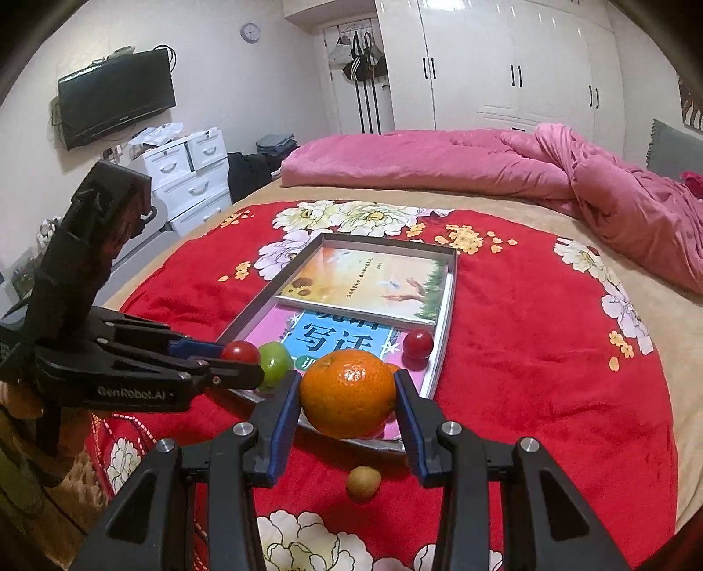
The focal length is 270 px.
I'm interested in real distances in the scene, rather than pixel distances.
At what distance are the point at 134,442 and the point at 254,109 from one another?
2.58 m

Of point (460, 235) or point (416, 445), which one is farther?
point (460, 235)

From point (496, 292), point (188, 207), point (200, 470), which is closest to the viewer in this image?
point (200, 470)

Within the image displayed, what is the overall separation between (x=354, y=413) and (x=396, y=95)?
2.79 metres

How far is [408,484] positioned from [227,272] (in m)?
0.40

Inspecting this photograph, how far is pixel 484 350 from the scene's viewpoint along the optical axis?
0.825 feet

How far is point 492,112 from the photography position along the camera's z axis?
5.519 ft

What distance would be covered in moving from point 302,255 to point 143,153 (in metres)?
1.35

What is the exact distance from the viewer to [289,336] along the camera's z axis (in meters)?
0.31

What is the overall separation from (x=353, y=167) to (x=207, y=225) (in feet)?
1.51

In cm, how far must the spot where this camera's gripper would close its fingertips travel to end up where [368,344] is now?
15.8

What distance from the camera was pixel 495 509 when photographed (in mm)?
134

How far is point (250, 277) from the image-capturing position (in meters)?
0.40

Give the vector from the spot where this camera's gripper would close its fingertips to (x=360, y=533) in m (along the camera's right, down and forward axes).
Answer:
(0.008, 0.129, 0.016)

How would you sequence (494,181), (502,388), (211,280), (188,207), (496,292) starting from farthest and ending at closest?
1. (188,207)
2. (494,181)
3. (211,280)
4. (496,292)
5. (502,388)

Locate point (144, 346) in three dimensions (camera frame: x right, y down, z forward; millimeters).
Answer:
(-143, 27, 148)

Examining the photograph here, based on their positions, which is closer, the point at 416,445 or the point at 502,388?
the point at 416,445

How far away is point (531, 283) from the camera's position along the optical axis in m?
0.31

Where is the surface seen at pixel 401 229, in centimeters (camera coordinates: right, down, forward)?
(9.6, -14.0, 46.5)

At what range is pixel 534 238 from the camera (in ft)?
1.26

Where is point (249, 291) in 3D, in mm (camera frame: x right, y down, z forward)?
(-145, -23, 376)

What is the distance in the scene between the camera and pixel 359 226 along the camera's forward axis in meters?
0.49

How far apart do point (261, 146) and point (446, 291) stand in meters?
2.30

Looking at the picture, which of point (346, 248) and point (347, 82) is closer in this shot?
point (346, 248)

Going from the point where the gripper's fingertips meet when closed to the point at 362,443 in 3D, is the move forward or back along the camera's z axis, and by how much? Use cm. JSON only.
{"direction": "forward", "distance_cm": 4.7}

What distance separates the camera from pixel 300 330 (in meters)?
0.31

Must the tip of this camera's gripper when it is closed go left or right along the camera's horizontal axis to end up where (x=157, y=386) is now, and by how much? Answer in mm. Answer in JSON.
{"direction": "left", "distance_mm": 85}
